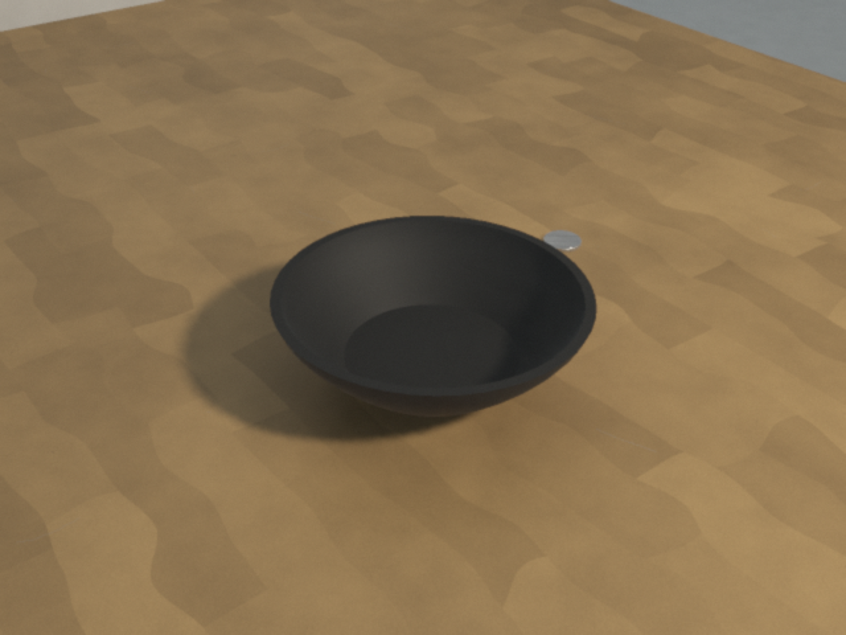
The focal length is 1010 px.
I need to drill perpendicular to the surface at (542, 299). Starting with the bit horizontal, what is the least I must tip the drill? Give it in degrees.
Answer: 41
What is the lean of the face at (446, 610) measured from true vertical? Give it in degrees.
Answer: 90
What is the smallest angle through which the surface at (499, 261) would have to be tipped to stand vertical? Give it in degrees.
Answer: 38
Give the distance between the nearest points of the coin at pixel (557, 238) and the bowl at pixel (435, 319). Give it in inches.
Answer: 2.4
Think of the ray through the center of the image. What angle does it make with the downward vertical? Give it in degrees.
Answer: 56
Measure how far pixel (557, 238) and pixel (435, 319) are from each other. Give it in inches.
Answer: 4.0
